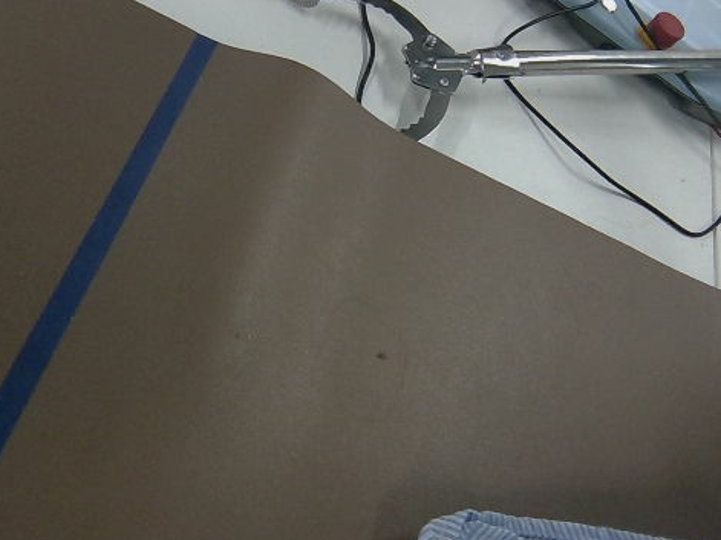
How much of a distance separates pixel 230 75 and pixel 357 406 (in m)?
0.159

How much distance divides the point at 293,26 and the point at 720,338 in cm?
33.3

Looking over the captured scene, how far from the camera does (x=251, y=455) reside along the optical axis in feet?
0.831

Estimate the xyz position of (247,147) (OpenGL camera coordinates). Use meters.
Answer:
(-0.050, 0.054, -0.309)

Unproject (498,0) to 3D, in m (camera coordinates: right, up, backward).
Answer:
(0.116, 0.227, -0.602)

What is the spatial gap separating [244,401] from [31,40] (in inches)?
6.84

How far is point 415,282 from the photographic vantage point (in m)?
0.315

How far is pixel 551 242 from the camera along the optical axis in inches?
14.09

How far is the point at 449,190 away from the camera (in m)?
0.346

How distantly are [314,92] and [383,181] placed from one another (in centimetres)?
5.3

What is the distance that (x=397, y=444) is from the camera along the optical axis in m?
0.278

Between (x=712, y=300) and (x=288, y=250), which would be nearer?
(x=288, y=250)

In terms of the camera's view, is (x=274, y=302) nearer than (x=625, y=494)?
Yes

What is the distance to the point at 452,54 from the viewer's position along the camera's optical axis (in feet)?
1.675

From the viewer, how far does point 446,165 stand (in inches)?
13.84

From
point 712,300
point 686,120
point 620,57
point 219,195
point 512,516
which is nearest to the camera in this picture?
point 512,516

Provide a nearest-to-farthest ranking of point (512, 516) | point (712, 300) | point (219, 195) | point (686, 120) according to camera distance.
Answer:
point (512, 516) → point (219, 195) → point (712, 300) → point (686, 120)

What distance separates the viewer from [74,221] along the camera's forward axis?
0.264 metres

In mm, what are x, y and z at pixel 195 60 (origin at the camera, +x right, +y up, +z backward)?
(-75, 95, -317)

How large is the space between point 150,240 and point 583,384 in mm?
200

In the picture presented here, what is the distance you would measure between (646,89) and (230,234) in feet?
1.582

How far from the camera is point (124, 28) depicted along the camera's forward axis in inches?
12.19

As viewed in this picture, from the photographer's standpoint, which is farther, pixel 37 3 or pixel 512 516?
pixel 37 3
